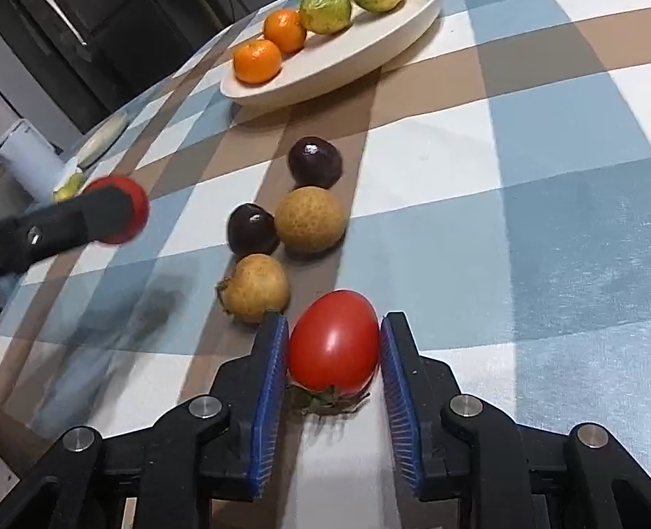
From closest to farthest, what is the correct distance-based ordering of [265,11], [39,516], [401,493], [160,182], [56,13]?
[39,516] → [401,493] → [160,182] → [265,11] → [56,13]

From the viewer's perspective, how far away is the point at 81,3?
1.728 meters

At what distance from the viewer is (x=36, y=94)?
2421 mm

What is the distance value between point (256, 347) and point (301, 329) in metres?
0.021

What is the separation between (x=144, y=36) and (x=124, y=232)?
2281mm

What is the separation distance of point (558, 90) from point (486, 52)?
0.066 metres

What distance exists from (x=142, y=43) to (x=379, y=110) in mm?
2260

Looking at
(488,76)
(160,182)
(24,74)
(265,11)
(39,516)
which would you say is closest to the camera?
(39,516)

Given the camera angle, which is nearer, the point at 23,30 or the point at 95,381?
the point at 95,381

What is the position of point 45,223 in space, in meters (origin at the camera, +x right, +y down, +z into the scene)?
(-0.099, -0.012, 0.125)

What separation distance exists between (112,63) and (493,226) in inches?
105.39

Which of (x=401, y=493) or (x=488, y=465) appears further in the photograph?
(x=401, y=493)

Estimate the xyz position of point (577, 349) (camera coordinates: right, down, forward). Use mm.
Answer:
(70, 25, 103)

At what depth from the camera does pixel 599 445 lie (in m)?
0.065

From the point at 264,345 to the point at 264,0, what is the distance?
8.223ft

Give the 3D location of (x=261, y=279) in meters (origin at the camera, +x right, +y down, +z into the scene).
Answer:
(-0.023, 0.006, 0.156)

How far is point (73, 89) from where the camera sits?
7.675 feet

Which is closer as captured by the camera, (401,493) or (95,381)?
(401,493)

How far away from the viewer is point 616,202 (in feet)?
0.393

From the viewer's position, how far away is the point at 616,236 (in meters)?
0.113

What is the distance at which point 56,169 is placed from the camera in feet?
3.349

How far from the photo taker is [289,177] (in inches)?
8.96

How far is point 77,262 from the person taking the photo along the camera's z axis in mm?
320
